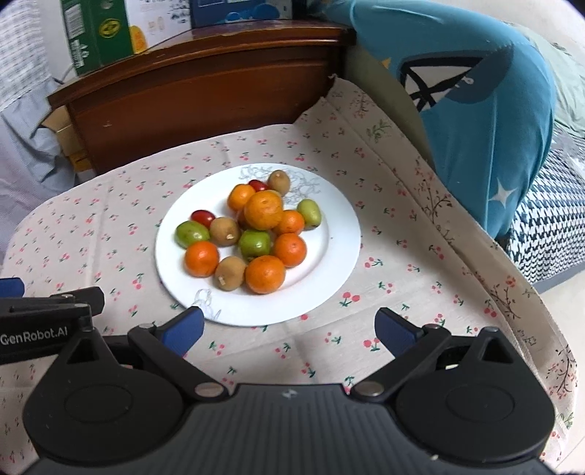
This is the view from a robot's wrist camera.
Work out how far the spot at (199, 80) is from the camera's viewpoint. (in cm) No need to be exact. 33
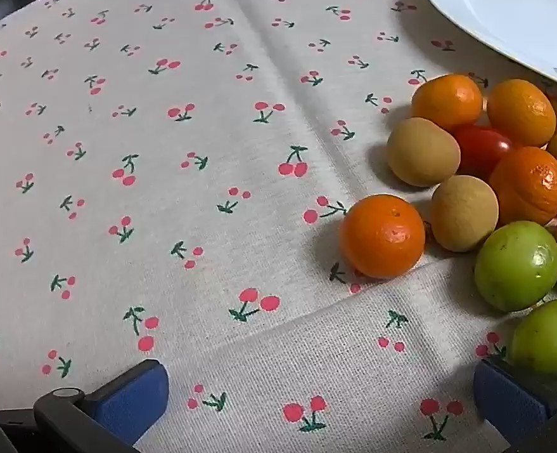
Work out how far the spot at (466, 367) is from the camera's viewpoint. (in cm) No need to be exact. 14
